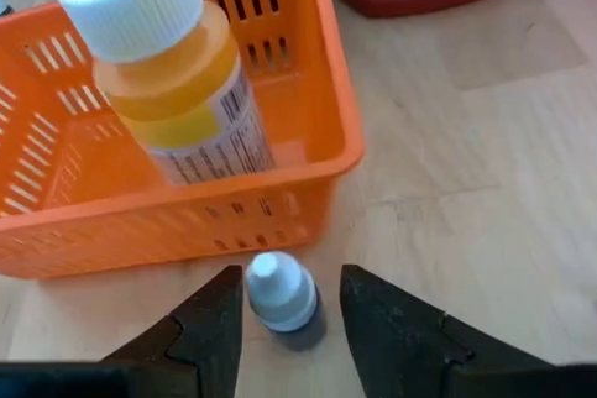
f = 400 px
The gap between the jaw tips and the small white-capped dropper bottle at pixel (279, 294) is about 1.6 cm.
The TCP must translate sideways to align with the yellow squeeze bottle at pixel (173, 79), by 2.7 cm left.
From the wrist cam's viewpoint, getting the tool on the yellow squeeze bottle at pixel (173, 79) means going up.
